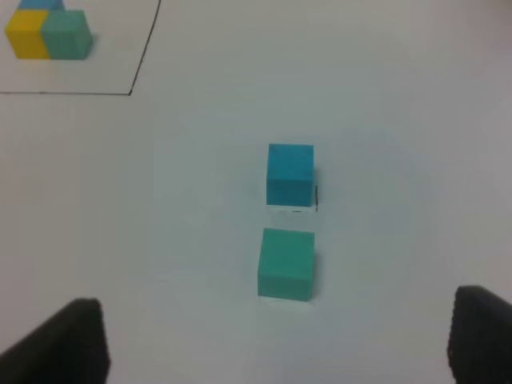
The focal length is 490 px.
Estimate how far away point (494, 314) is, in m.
0.10
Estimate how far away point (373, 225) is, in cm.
42.8
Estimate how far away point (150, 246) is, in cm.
41.5
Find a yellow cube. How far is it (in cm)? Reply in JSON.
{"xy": [24, 27], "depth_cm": 54.1}
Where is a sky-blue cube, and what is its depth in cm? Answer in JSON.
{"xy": [290, 171], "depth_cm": 41.8}
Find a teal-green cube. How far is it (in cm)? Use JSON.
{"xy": [286, 256], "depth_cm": 37.0}
